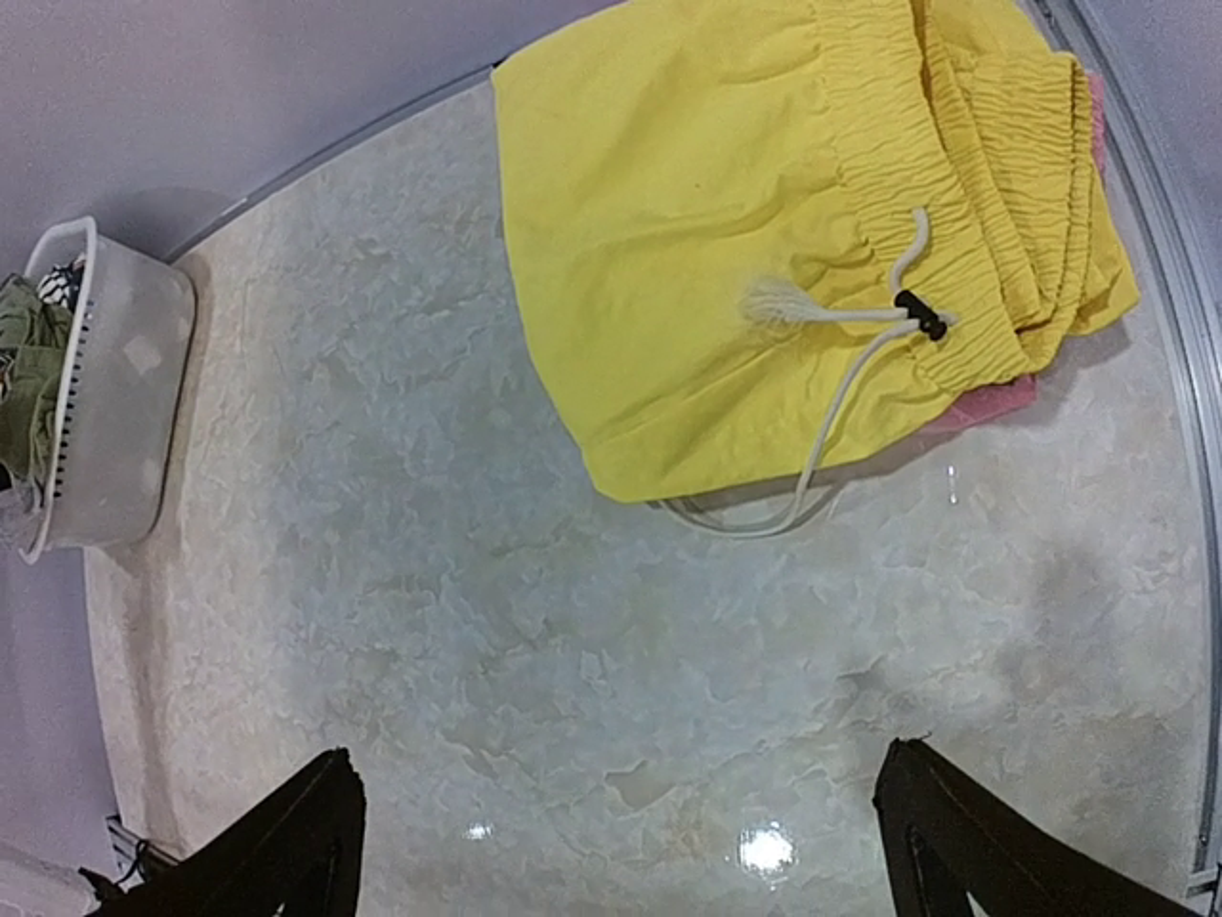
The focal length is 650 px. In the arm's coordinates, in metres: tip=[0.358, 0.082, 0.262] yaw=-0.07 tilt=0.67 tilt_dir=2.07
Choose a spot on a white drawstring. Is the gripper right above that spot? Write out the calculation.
White drawstring: at (774, 300)
Spot straight below the gripper: (810, 606)
Offset right in the picture ≈ 0.004 m
Offset up in the picture ≈ 0.131 m
Picture right, in the arm's axes = (cos(yaw), sin(yaw)) = (cos(-0.07), sin(-0.07)) = (0.998, -0.070)
Picture up, in the arm's axes = (-sin(yaw), cos(yaw)) = (0.070, 0.998)
Move = offset right × picture right + offset up × picture up = 0.004 × (0.998, -0.070) + 0.131 × (0.070, 0.998) = (0.013, 0.130) m
Goal = tip + move = (0.358, 0.082) + (0.013, 0.130) = (0.371, 0.212) m
Length of the move = √(0.013² + 0.130²) = 0.131 m
Lined up (within 0.02 m)? 0.131 ≥ 0.02, so no
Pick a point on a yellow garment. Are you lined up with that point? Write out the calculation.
Yellow garment: at (697, 148)
Spot straight below the gripper: (810, 606)
Offset right in the picture ≈ -0.026 m
Offset up in the picture ≈ 0.216 m
Picture right, in the arm's axes = (cos(yaw), sin(yaw)) = (cos(-0.07), sin(-0.07)) = (0.998, -0.070)
Picture up, in the arm's axes = (-sin(yaw), cos(yaw)) = (0.070, 0.998)
Move = offset right × picture right + offset up × picture up = -0.026 × (0.998, -0.070) + 0.216 × (0.070, 0.998) = (-0.011, 0.217) m
Goal = tip + move = (0.358, 0.082) + (-0.011, 0.217) = (0.347, 0.299) m
Length of the move = √((-0.011)² + 0.217²) = 0.217 m
Lined up (within 0.02 m)? 0.217 ≥ 0.02, so no
